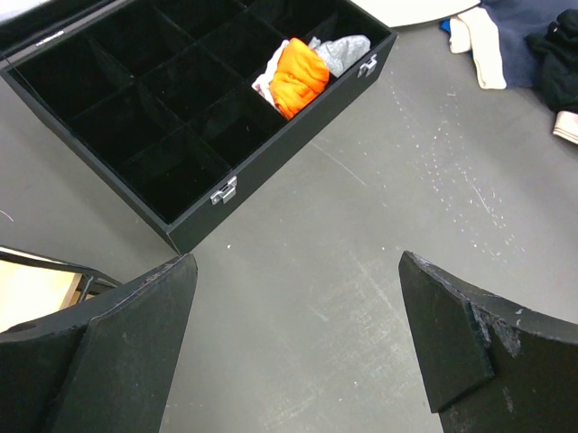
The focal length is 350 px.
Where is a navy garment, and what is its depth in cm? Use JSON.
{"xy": [517, 18], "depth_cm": 50.8}
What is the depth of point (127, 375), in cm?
9.1
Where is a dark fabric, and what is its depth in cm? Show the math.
Pixel: (554, 49)
Opposite edges: (552, 23), (552, 109)
Apparent size = 109 - 23 = 86 px
Real size: about 11.1 cm
Distance = focal length * real size / apparent size = 350 * 11.1 / 86 = 45.2 cm
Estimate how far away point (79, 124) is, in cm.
34.9
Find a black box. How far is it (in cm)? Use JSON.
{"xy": [139, 83], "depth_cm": 36.3}
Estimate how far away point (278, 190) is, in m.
0.405
